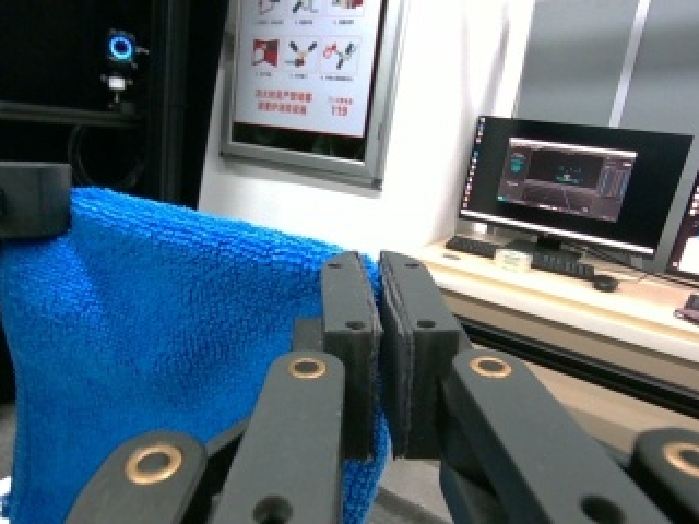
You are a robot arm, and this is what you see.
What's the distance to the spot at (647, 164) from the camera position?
approx. 1.40 m
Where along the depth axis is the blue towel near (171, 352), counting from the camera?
approx. 0.15 m
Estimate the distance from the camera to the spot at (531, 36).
approx. 1.73 m
